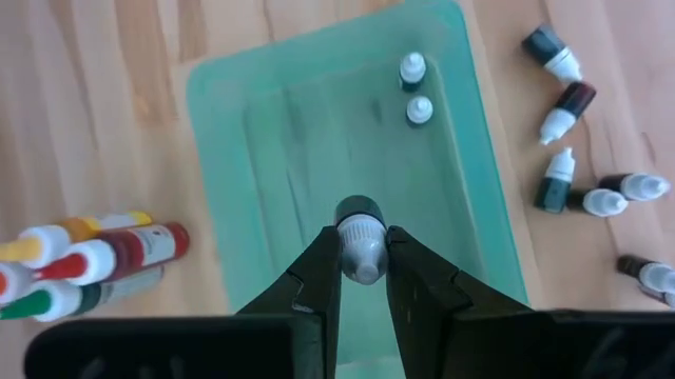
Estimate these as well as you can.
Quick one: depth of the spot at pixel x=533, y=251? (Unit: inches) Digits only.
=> 10.2
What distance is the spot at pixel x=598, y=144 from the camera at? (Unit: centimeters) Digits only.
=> 25.2
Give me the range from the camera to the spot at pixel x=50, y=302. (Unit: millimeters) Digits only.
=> 215
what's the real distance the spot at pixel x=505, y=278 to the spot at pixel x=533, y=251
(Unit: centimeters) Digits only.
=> 2.9
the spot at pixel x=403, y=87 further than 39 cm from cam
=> No.
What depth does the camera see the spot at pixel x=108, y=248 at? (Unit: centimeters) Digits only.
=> 22.4
